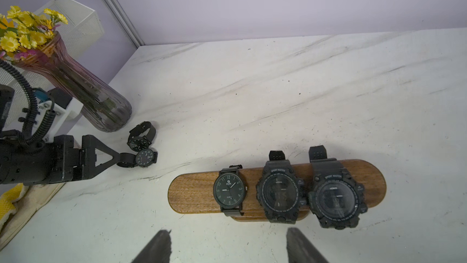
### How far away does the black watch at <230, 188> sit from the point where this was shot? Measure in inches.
8.8 inches

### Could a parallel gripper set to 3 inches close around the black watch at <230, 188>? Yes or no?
Yes

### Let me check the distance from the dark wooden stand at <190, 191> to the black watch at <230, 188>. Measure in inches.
2.3 inches

